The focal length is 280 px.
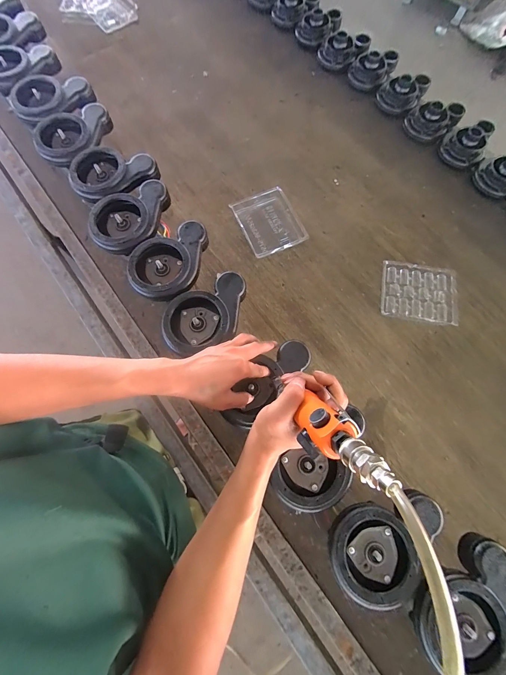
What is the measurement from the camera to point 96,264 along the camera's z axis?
0.701 meters

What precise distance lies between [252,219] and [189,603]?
0.758 meters

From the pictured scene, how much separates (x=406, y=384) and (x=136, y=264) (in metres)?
0.625

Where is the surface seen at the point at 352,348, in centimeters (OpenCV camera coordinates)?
(23.5, 2.6, 65.1)

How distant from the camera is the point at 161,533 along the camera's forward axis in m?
0.366

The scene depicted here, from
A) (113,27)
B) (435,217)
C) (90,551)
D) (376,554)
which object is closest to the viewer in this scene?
(90,551)

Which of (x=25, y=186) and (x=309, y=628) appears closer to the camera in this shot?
(x=309, y=628)

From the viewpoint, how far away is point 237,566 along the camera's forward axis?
0.301 metres

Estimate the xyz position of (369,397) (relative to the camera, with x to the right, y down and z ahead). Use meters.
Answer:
(0.260, 0.134, 0.615)

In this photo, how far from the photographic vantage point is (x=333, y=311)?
0.674m

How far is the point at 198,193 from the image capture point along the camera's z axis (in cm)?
77.3

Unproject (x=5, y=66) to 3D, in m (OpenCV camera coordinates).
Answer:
(-0.582, -0.639, 0.652)

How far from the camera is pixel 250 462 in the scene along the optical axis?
13.04 inches

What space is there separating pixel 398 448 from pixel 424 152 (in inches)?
33.47

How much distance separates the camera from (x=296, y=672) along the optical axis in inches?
45.10

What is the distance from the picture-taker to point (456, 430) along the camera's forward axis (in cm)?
59.5

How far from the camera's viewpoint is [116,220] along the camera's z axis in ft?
1.750

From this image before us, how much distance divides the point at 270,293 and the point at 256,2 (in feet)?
3.828

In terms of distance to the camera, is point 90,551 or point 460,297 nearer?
point 90,551

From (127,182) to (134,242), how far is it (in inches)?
5.57

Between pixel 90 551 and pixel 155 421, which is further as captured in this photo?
pixel 155 421

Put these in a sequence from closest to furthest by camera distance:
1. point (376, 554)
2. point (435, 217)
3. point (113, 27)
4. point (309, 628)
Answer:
point (376, 554) < point (309, 628) < point (435, 217) < point (113, 27)

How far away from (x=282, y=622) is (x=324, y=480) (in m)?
0.330
